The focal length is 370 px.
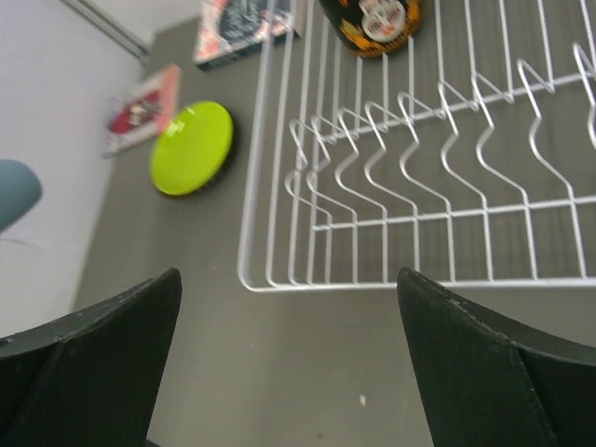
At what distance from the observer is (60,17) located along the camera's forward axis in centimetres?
68.0

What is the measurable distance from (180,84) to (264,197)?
1.076 feet

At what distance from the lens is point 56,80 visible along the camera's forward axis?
2.223 ft

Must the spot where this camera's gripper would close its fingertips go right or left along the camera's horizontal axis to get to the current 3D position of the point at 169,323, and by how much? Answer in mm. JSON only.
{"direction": "left", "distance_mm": 43}

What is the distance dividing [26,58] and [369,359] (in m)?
0.751

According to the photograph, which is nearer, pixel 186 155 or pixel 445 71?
pixel 445 71

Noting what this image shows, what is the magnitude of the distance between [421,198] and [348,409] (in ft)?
0.711

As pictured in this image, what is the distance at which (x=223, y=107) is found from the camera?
20.69 inches

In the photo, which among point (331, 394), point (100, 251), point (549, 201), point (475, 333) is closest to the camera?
point (475, 333)

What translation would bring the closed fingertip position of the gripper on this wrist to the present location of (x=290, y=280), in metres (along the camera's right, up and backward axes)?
(-0.005, -0.042, -0.269)

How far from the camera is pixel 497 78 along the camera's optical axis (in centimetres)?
35.8

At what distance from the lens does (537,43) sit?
0.348m

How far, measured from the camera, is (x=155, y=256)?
55.1cm

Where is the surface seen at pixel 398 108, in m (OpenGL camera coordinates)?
(0.112, 0.132, -0.407)

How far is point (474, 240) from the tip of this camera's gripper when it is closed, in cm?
24.5

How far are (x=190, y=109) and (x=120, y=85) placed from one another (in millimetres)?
331

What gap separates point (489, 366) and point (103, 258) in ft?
2.154

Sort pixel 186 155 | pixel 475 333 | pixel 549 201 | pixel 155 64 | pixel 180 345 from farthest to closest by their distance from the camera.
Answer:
1. pixel 155 64
2. pixel 186 155
3. pixel 180 345
4. pixel 549 201
5. pixel 475 333

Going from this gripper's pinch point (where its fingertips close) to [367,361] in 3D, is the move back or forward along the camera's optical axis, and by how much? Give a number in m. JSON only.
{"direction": "forward", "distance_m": 0.200}

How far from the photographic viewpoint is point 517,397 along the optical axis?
0.228 feet

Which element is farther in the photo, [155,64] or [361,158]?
[155,64]

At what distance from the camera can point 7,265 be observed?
0.628m

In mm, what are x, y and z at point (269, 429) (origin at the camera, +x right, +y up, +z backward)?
(-30, -213, -380)

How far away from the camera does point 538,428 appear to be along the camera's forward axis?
65mm

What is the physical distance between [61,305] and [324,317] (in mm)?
583

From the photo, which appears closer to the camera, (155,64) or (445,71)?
(445,71)

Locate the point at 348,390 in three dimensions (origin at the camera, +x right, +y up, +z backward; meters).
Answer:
(0.049, -0.158, -0.350)
